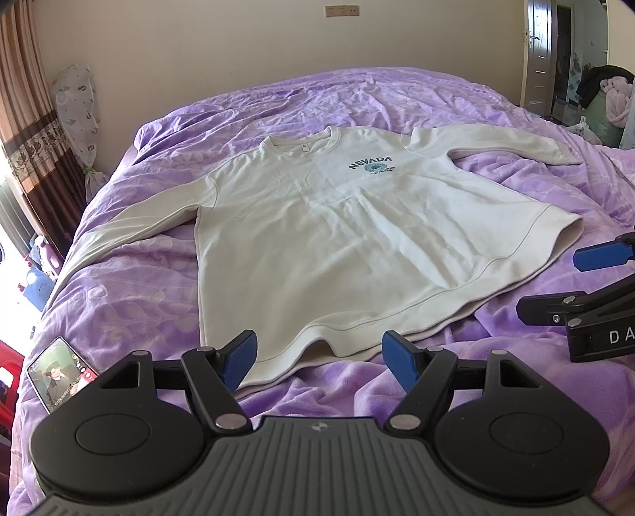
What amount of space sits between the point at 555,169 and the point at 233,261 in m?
0.69

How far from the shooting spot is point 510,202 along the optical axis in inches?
14.68

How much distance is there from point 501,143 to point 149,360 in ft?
2.38

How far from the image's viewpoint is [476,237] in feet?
1.19

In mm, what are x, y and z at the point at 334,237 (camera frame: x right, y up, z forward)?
(20, 37, 385)

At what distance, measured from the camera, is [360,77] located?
3.664 feet

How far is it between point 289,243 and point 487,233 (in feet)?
0.89

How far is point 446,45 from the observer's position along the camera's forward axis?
178.8 centimetres

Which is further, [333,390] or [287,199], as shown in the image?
[287,199]

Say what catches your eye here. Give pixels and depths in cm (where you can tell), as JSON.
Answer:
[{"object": "door", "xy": [539, 52]}, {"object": "cream long-sleeved sweatshirt", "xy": [317, 222], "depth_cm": 41.7}, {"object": "phone", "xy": [61, 371]}, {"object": "purple bedspread", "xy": [139, 301], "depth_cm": 29.2}]

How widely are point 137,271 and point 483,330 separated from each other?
421mm

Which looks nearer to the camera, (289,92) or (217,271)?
(217,271)

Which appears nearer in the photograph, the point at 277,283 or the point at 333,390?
the point at 333,390

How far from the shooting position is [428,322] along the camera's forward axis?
0.908 ft

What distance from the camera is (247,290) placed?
33.3 cm

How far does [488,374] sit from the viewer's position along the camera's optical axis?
0.247 ft

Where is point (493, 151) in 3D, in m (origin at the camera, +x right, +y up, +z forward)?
(0.371, 0.243, 0.518)

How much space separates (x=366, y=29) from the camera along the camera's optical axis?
164.1 centimetres
